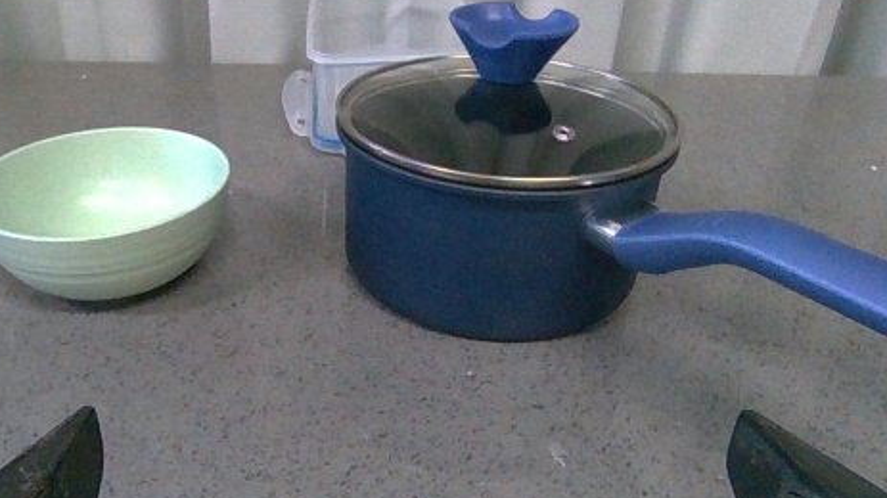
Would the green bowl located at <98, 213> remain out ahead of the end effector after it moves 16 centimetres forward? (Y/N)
Y
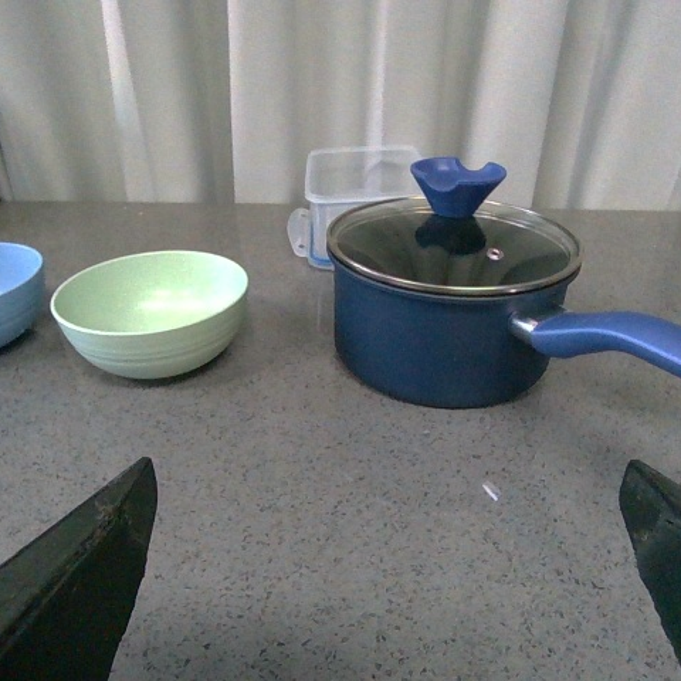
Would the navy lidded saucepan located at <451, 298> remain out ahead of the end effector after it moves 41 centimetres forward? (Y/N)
N
